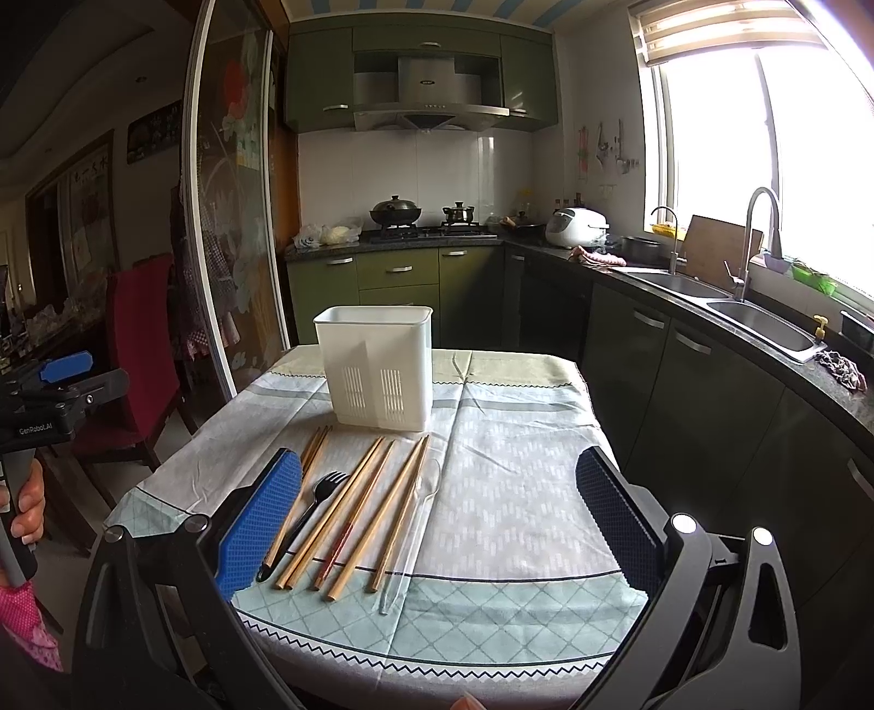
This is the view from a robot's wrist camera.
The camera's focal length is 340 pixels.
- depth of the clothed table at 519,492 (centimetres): 34.7
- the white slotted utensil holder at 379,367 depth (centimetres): 41.2
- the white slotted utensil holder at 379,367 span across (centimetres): 14.3
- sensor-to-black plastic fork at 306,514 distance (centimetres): 31.5
